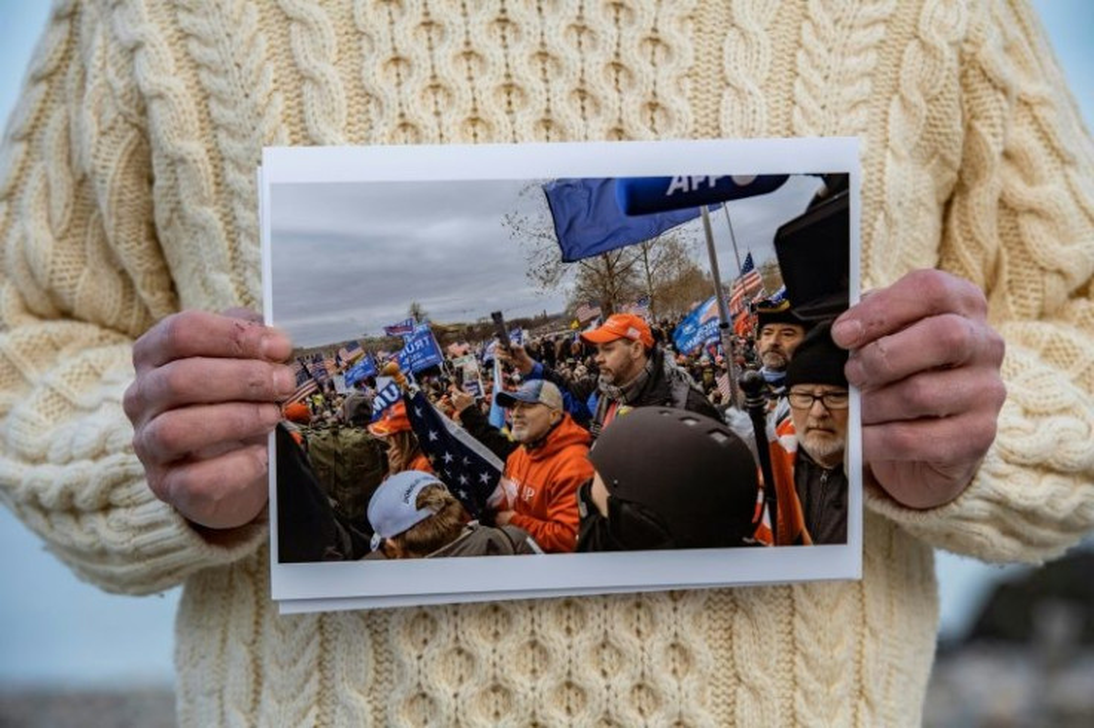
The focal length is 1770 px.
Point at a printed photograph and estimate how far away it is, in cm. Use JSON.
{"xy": [559, 367], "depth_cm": 73.1}
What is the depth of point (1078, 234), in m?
0.821
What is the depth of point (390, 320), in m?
0.727
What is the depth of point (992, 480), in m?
0.776
